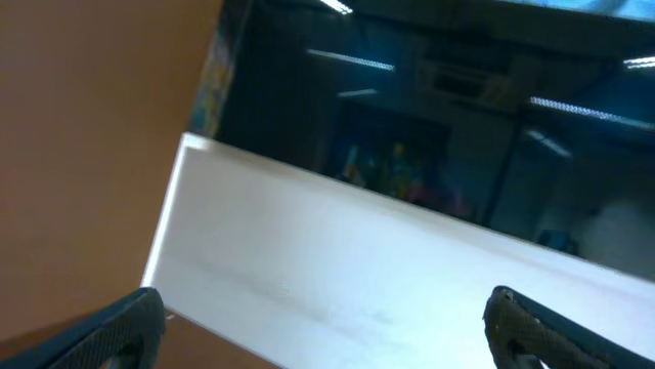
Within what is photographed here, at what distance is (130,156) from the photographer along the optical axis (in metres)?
0.606

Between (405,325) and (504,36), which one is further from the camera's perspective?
(504,36)

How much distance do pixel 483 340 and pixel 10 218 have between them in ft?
2.484

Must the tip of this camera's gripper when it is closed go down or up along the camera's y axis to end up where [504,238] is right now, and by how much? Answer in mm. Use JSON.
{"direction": "down", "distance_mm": 58}

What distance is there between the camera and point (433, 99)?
686 mm

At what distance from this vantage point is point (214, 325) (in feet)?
2.355

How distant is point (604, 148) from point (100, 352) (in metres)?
0.772

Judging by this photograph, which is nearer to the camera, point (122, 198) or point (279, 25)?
point (122, 198)

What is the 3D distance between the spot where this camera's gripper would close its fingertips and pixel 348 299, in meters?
0.578

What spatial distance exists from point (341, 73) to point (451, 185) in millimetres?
341

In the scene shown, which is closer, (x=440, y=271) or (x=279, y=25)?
(x=440, y=271)

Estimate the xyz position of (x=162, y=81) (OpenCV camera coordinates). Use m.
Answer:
(-0.309, -0.192, 0.611)

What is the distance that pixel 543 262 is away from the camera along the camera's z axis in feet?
1.813

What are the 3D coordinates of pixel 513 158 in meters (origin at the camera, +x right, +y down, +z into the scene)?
(0.356, -0.053, 0.641)

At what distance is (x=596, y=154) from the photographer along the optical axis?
1.980 ft

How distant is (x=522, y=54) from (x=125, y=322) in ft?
2.507

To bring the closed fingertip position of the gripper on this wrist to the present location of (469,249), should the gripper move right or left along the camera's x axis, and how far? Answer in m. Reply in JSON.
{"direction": "right", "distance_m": 0.248}

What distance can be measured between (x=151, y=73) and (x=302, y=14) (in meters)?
0.371

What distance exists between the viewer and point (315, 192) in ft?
2.192

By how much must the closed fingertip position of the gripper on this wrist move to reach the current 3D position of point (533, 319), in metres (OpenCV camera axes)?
(0.047, -0.003, -0.021)

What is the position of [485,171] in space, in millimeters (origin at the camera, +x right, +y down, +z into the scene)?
(307, -27, 652)

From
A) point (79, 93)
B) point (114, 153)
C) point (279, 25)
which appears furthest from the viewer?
point (279, 25)

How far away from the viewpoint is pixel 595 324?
52.8cm

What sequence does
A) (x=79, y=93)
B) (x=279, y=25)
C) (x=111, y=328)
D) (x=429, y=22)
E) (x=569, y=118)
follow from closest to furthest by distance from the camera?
(x=111, y=328)
(x=79, y=93)
(x=569, y=118)
(x=429, y=22)
(x=279, y=25)

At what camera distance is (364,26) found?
731 mm

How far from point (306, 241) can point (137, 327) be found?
59.2cm

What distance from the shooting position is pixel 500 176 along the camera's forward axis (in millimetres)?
644
